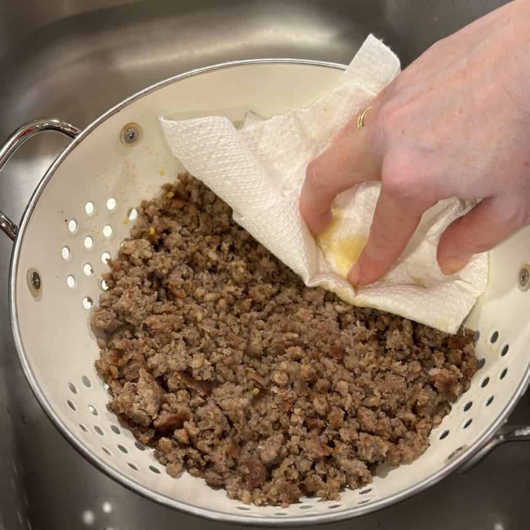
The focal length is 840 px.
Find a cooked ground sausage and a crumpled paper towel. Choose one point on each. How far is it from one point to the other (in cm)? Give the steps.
Cooked ground sausage: at (262, 359), depth: about 41.8 cm
Crumpled paper towel: at (279, 181), depth: about 43.4 cm
Gap in the image plane: about 9.1 cm
Depth gap = 43.4 - 41.8 = 1.6 cm
Total distance = sqrt(gap in the image plane^2 + depth gap^2) = sqrt(9.1^2 + 1.6^2) = 9.2 cm
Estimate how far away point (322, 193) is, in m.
0.40
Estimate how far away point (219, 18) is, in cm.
53.2
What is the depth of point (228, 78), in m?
0.44
